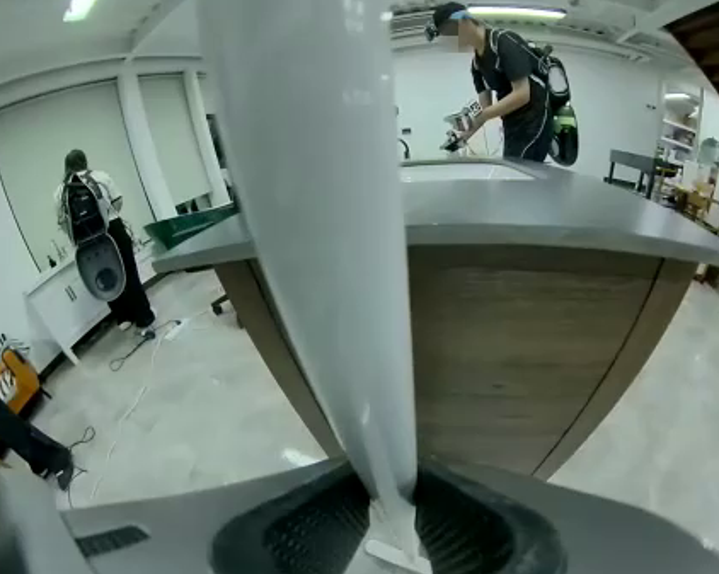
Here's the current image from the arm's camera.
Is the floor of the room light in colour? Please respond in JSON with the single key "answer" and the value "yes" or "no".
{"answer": "yes"}

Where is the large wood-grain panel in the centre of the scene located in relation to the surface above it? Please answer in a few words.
Under the grey countertop.

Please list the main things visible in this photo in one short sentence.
The photo shows people wearing backpacks, a counter with a grey top, a white cabinet, cables on the floor and ceiling lights.

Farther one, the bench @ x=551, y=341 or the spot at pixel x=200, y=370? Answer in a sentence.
From the camera's viewpoint, the farther of the bench @ x=551, y=341 and the spot at pixel x=200, y=370 is the spot at pixel x=200, y=370.

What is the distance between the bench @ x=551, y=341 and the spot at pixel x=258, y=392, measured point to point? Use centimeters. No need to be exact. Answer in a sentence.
The Euclidean distance from the bench @ x=551, y=341 to the spot at pixel x=258, y=392 measures 115 cm.

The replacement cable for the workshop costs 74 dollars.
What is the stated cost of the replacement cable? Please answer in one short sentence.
The replacement cable costs 74 dollars.

